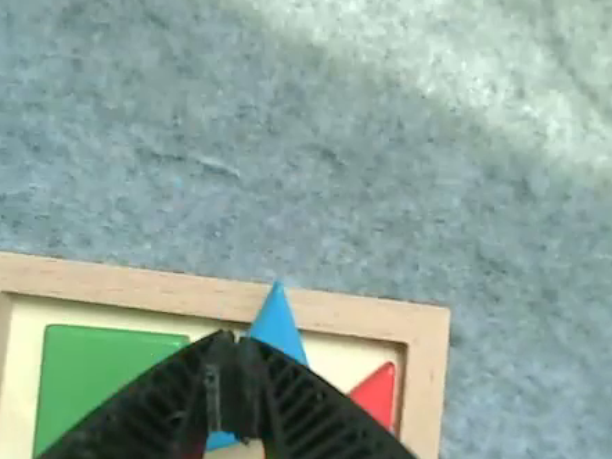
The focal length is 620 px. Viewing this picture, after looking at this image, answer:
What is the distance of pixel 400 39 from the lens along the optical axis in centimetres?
16.5

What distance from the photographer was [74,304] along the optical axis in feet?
0.518

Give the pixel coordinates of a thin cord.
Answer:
(601, 100)

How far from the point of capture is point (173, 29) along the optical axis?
0.166 meters

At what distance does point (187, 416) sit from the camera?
9.9 cm

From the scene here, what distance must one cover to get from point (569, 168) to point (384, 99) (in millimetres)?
50

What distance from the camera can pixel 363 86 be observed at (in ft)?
0.538

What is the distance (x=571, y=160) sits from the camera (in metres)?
0.162

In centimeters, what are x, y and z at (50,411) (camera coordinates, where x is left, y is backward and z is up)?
(6.3, -15.2, -4.5)

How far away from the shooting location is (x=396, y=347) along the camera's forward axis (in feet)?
0.505

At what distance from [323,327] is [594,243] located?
0.234 feet

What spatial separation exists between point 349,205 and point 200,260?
0.041 m

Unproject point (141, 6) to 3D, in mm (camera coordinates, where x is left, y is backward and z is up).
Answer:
(44, -167, 60)

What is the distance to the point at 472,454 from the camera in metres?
0.156

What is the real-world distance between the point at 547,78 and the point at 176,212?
10.2 centimetres
